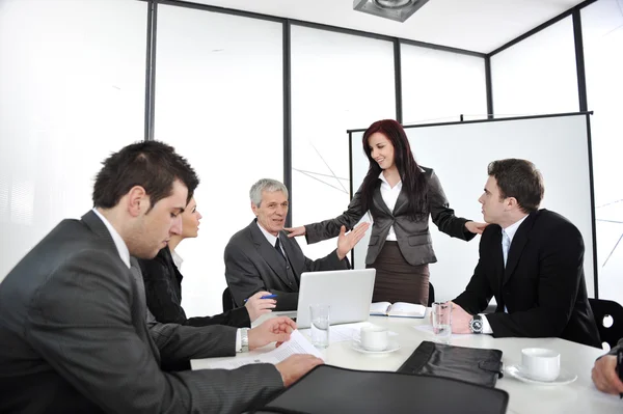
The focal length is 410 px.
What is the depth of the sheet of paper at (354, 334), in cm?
150.8
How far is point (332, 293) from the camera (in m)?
1.568
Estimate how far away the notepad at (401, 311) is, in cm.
180.3
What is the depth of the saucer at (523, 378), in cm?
100.5
